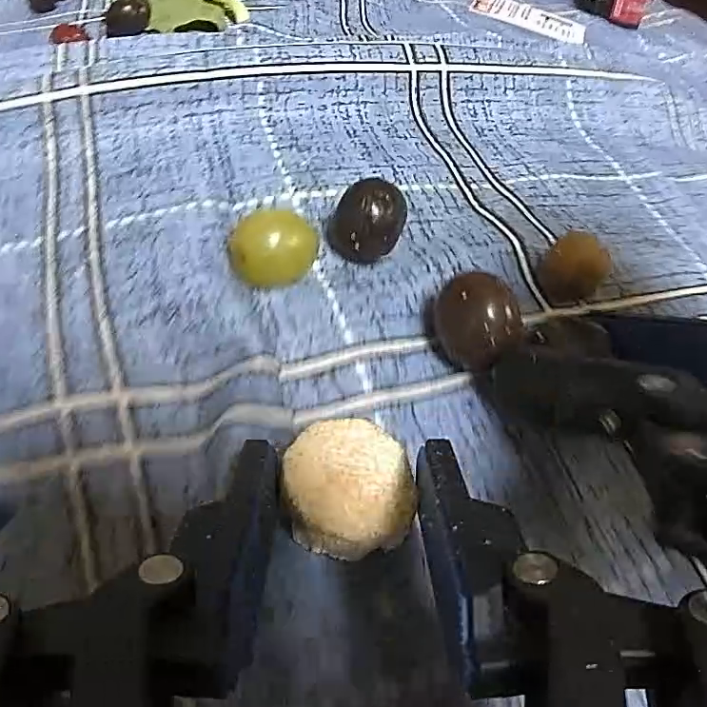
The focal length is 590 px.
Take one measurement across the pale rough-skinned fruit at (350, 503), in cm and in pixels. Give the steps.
Physical size: about 3.0 cm
Edges: (331, 419), (363, 558)
Size in pixels = sqrt((363 - 331)^2 + (558 - 419)^2) = 143 px
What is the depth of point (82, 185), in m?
0.195
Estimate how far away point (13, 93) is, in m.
0.196
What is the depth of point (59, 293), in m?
0.161
